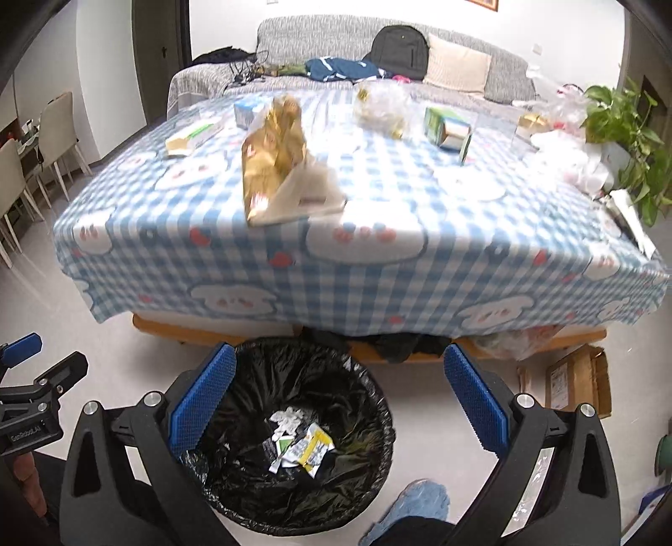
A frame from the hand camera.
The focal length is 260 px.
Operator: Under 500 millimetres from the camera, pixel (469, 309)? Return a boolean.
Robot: true
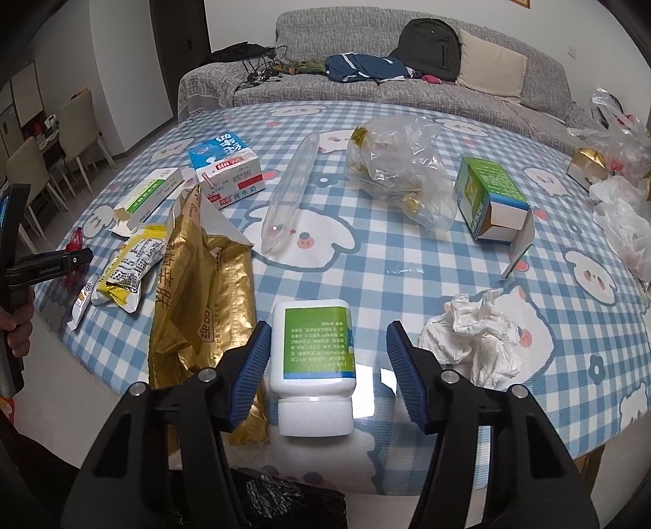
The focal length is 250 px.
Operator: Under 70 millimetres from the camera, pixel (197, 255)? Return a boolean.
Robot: false
